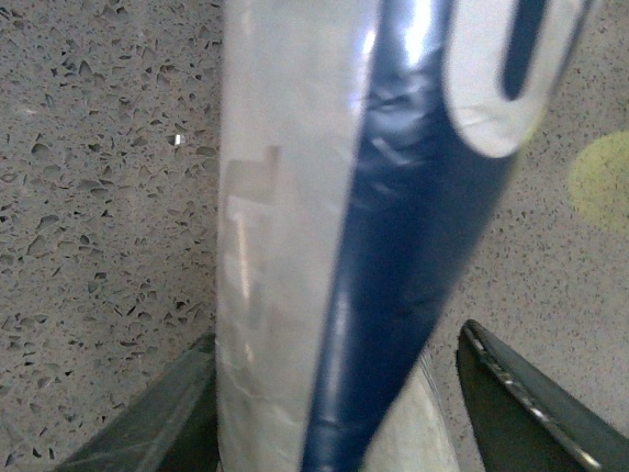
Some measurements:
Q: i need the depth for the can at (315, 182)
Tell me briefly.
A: It's roughly 6.8 cm from the lens.
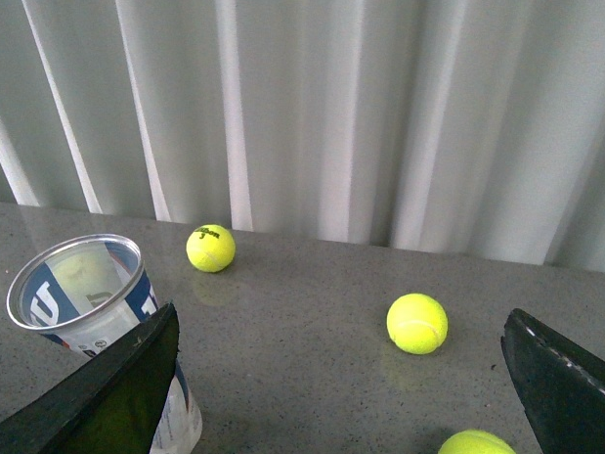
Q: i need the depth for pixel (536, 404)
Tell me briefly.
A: It's roughly 8.6 cm from the lens.
